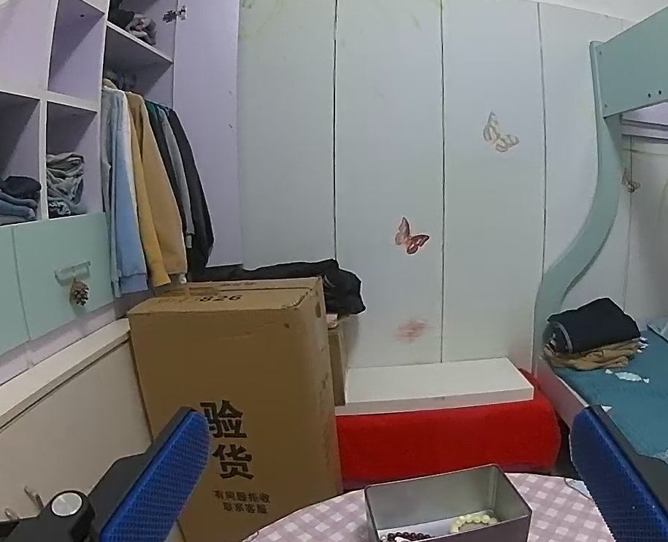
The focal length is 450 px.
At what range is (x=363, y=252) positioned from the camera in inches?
66.15

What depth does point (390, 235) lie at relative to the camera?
166.3cm

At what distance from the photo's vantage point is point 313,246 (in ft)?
5.535

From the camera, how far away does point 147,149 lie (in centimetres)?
119.6

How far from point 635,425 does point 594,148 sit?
1.095 meters

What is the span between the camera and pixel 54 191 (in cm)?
95.8

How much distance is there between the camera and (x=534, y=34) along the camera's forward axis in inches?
58.19

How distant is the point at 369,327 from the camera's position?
1726mm

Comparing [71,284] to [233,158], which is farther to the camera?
[233,158]

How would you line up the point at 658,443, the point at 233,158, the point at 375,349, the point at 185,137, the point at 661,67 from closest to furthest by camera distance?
the point at 658,443, the point at 661,67, the point at 185,137, the point at 233,158, the point at 375,349

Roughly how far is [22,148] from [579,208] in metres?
1.840

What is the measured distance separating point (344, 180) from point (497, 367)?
906 millimetres

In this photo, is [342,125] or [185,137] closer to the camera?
[185,137]

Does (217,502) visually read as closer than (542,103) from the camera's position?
Yes

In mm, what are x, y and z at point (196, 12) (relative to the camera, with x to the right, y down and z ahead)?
(-557, -981, 1475)

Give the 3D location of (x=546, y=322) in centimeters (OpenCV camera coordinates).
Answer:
(82.8, 20.2, 162.6)

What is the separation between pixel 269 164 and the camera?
1646 mm

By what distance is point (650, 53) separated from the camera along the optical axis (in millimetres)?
1064

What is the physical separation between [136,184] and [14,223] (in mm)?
409

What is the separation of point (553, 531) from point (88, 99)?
4.468 feet

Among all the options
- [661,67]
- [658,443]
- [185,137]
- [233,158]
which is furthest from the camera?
[233,158]

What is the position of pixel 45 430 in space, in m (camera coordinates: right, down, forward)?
(-0.552, 0.286, 0.685)

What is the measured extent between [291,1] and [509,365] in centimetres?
165.4
